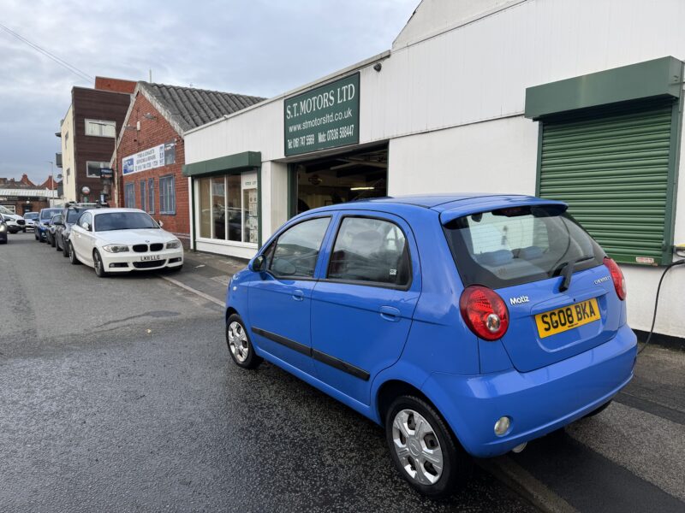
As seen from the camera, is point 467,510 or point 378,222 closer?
point 467,510

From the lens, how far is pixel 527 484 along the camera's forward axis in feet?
8.96

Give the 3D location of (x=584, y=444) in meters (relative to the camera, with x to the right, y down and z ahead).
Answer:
(1.64, 1.28, 3.16)

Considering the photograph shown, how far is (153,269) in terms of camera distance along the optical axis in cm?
1138

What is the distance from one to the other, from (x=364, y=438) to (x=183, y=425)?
1.38m

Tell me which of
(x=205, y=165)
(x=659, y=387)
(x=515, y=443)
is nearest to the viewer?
(x=515, y=443)

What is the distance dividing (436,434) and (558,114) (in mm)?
4828

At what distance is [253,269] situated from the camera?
14.0ft

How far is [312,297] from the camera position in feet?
11.0

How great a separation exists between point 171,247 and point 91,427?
8.12 m

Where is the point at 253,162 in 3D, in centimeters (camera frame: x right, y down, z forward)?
(-234, -247, 1216)

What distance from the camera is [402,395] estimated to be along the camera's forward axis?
2.73m

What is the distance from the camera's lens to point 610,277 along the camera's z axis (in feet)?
9.78

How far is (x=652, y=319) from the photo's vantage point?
5281mm

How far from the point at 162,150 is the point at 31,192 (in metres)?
77.4

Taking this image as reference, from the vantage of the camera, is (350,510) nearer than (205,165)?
Yes

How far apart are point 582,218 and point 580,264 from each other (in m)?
3.37

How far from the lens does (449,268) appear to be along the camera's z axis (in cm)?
247

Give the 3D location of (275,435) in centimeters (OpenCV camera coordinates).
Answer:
(-49, 130, 338)

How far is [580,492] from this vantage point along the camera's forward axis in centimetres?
266

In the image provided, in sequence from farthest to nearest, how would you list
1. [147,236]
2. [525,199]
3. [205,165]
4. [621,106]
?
1. [205,165]
2. [147,236]
3. [621,106]
4. [525,199]

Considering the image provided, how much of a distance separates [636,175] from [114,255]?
9.92 metres

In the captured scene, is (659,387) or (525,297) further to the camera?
(659,387)
